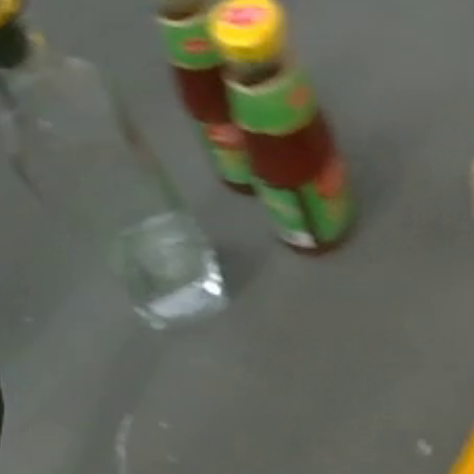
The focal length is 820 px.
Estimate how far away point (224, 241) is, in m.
0.55
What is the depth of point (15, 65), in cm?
33.3
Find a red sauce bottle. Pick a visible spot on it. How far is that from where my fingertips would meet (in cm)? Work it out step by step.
Where the fingertips would meet: pixel (246, 381), depth ≈ 14.9 cm
Red sauce bottle: pixel (297, 168), depth ≈ 44.3 cm
Forward = object depth - fingertip depth = 44.3 - 14.9 = 29.4 cm
Right of the fingertips ≈ 2.0 cm
Down from the fingertips ≈ -7.5 cm
Total distance = sqrt(forward^2 + right^2 + down^2) = sqrt(29.4^2 + 2.0^2 + (-7.5)^2) = 30.4 cm
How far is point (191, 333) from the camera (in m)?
0.52
